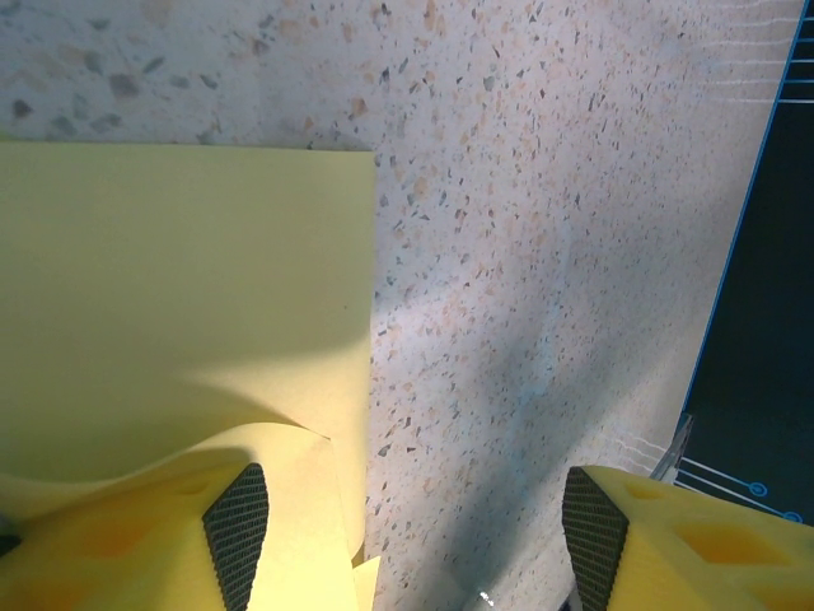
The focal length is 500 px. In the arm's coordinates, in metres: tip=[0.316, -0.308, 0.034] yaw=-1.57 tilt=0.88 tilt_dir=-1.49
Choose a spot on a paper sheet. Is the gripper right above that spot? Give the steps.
Paper sheet: at (187, 285)
Spot straight below the gripper: (326, 432)
Error right in the picture ≈ -0.023 m
Error up in the picture ≈ 0.041 m
Picture right, in the arm's axes = (cos(yaw), sin(yaw)) = (cos(-1.57), sin(-1.57)) = (0.001, -1.000)
Picture up, in the arm's axes = (-sin(yaw), cos(yaw)) = (1.000, 0.001)
Move = error right × picture right + error up × picture up = -0.023 × (0.001, -1.000) + 0.041 × (1.000, 0.001) = (0.041, 0.023) m
Target = tip + move = (0.316, -0.308) + (0.041, 0.023) = (0.357, -0.285) m
Distance to move = √(0.041² + 0.023²) = 0.047 m
Lined up (within 0.02 m)? 0.047 ≥ 0.02, so no
